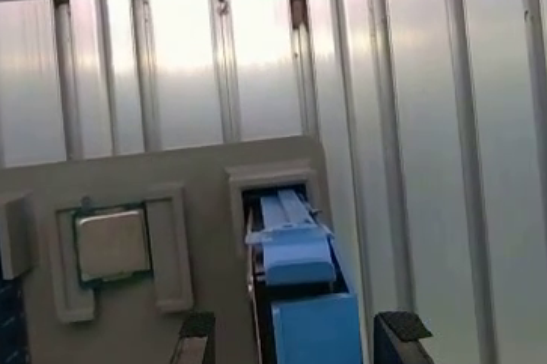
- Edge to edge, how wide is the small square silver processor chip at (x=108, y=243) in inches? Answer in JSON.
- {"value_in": 1.3}
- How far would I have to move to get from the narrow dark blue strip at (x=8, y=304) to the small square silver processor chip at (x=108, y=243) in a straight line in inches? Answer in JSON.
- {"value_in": 2.1}
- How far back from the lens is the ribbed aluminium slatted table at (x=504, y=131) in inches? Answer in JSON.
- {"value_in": 12.1}
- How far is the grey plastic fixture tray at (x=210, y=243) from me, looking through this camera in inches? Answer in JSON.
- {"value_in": 11.5}
